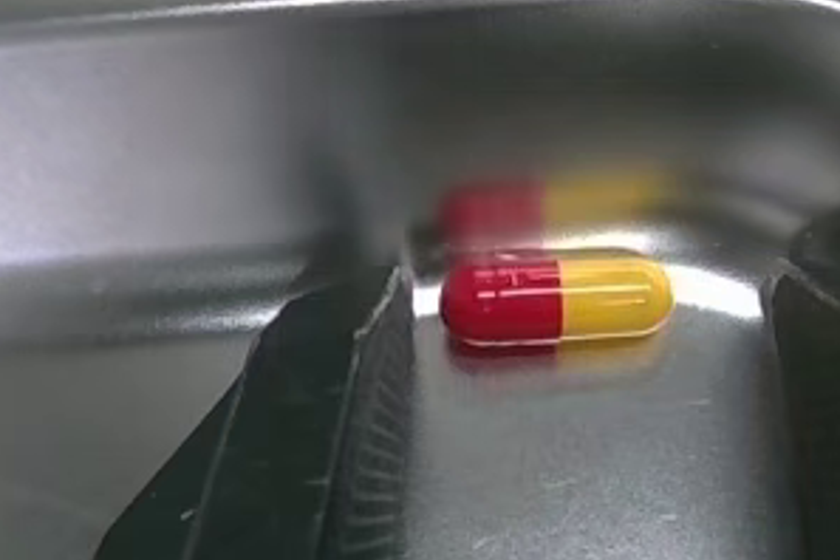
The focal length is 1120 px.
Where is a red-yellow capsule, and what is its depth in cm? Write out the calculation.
Location: (504, 298)
Opposite edges: (441, 304), (670, 292)
Span in pixels = √((670 − 441)² + (304 − 292)²) = 229 px
Physical span ≈ 2.1 cm
Distance = focal length × physical span ÷ span in pixels = 1120 × 2.1 ÷ 229 = 10.3 cm
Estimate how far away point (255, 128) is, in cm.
10.0
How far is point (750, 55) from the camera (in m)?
0.096
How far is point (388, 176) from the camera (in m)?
0.104
